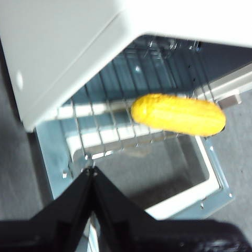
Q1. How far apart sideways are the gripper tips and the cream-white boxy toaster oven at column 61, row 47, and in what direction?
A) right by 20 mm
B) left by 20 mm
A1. B) left by 20 mm

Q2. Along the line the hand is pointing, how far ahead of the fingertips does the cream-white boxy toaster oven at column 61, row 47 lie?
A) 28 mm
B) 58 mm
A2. B) 58 mm

